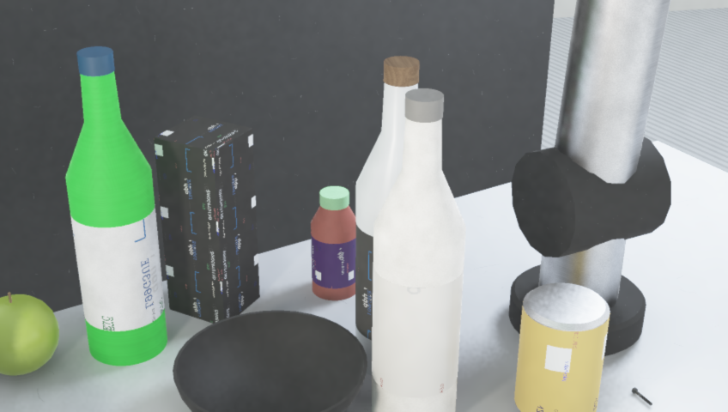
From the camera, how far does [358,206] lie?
3.006 ft

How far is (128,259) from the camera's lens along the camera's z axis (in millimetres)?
940

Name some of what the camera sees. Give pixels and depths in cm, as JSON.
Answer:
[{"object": "box", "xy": [209, 217], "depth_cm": 99.6}]

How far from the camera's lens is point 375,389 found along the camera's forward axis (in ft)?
2.98

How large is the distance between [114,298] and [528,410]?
0.39 metres

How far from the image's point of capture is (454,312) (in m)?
0.86

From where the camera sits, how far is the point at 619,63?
886mm

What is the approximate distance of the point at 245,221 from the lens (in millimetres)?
1038

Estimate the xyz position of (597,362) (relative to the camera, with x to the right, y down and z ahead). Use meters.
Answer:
(0.201, 0.135, 0.887)

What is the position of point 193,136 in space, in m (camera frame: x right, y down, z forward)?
(-0.163, -0.066, 0.990)

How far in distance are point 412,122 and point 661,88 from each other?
9.898 ft

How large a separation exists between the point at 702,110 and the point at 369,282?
277.5cm

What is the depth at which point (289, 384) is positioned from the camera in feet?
3.14

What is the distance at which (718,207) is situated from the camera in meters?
1.30

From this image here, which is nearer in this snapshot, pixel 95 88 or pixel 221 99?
pixel 95 88

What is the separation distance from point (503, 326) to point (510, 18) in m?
0.68

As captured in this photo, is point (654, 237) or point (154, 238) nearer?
point (154, 238)

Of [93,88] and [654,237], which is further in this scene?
[654,237]
